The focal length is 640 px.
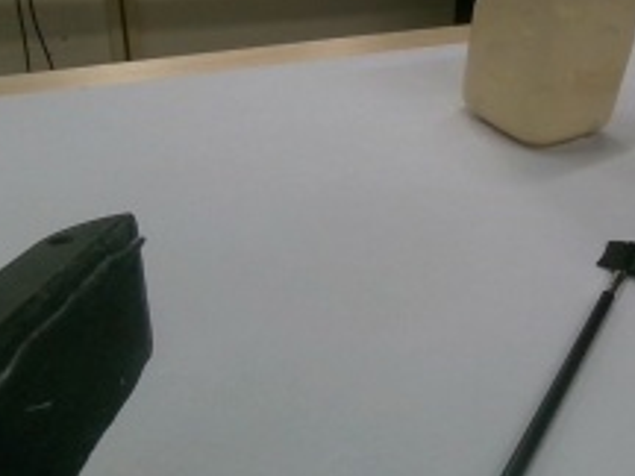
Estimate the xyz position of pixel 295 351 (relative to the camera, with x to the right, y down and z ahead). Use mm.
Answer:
(-7, 42, 242)

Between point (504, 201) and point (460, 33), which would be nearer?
point (504, 201)

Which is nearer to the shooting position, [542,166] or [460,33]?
[542,166]

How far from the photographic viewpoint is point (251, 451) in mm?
208

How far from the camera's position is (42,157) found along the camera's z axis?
0.354 meters

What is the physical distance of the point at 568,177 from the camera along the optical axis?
35.4cm

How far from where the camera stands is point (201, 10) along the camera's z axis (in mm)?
1543

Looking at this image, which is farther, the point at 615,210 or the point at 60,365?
the point at 615,210

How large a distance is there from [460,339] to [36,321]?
0.653 ft

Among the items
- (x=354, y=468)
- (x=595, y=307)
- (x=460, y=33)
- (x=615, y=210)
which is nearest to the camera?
(x=354, y=468)

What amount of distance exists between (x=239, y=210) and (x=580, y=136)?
0.740 ft

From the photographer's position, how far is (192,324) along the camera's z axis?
25.3 cm

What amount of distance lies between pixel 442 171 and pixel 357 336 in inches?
5.60

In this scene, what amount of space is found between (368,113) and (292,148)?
72mm

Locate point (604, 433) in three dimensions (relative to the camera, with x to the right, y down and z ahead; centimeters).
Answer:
(9.8, 6.7, 21.2)

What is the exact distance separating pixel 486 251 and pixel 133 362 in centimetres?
23.2

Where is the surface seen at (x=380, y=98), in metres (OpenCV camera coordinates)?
(0.044, -0.097, 0.437)

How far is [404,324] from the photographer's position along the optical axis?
10.01 inches

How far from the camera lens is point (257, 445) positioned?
0.685 ft

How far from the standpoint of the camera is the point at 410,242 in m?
0.299

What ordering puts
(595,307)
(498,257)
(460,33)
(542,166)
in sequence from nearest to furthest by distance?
(595,307) → (498,257) → (542,166) → (460,33)

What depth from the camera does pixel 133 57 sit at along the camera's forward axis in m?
1.539

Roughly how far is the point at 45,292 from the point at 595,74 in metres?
0.363
